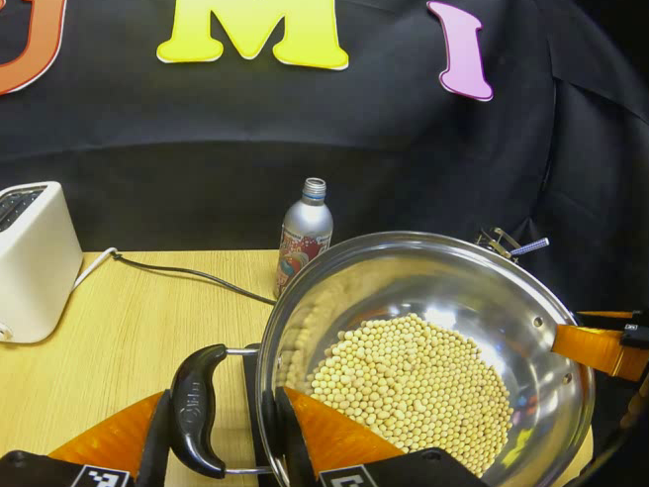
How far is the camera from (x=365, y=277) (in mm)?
230

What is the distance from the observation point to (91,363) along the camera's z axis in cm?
25.6

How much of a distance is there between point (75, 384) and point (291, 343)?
262 mm

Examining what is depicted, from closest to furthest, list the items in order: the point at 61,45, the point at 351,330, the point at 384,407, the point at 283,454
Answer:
the point at 283,454
the point at 384,407
the point at 351,330
the point at 61,45

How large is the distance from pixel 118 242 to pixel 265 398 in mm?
596

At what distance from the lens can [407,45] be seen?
57.1 centimetres

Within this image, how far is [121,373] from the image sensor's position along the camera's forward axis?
261 mm

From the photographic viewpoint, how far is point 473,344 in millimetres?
254

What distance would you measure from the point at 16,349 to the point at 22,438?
13.9 cm

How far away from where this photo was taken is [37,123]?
0.357 m

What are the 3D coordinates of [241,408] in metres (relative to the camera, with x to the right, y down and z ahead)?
(-0.073, 0.188, 0.270)

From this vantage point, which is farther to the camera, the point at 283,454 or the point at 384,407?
the point at 384,407

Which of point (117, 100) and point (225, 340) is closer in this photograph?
point (225, 340)

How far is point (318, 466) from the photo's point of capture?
0.246 feet

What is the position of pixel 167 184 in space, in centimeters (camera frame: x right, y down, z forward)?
(-29.4, -13.4, 54.4)

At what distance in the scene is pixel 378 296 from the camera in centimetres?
24.7

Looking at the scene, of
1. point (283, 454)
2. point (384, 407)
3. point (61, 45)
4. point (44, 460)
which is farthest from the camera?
point (61, 45)

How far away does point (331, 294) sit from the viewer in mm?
211

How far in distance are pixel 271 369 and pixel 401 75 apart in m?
0.704

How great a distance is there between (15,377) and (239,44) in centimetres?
69.3

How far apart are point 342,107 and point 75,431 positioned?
2.377 feet

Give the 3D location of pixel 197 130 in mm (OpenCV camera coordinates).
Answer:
(-221, -244, 518)

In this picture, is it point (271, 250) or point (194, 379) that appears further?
point (271, 250)
